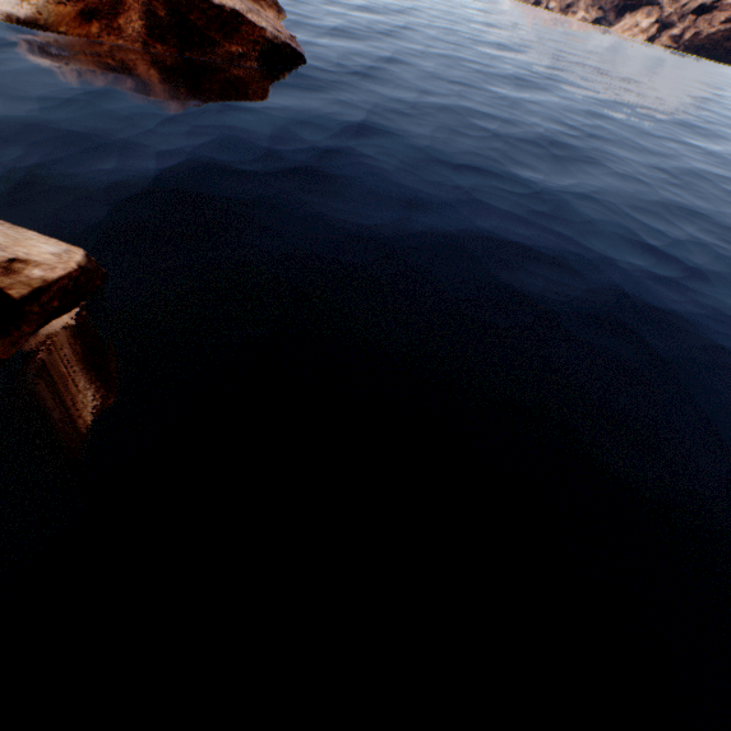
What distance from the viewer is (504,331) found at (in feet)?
46.2

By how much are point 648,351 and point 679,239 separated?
1219 cm

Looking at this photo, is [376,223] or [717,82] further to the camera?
[717,82]

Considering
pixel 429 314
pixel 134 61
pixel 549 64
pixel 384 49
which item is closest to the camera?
pixel 429 314

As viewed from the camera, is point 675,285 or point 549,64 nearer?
point 675,285

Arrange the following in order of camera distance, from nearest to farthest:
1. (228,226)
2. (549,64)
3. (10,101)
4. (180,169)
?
(228,226), (180,169), (10,101), (549,64)

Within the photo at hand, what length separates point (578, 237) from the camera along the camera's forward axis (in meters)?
20.2

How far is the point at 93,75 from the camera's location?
2197 cm

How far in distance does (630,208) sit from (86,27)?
35.6 m

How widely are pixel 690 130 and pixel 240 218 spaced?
169 ft

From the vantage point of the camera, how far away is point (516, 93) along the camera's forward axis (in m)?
39.1

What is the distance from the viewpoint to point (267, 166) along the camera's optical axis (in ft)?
61.6

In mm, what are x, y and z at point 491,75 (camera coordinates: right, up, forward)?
(13089, 30188, 42490)

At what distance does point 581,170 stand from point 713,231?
8614 millimetres

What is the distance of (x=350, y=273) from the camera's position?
14530 millimetres

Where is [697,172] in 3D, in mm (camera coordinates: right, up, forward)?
(26171, 15282, 32510)

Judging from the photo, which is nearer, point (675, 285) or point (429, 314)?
point (429, 314)

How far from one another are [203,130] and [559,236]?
59.6 feet

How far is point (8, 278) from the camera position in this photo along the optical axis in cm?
778

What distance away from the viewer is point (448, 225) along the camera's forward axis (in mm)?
18398

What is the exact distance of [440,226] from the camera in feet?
59.7

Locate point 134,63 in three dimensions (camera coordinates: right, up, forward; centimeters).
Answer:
(-1402, 1838, 2452)

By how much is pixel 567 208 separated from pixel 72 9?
3242 centimetres
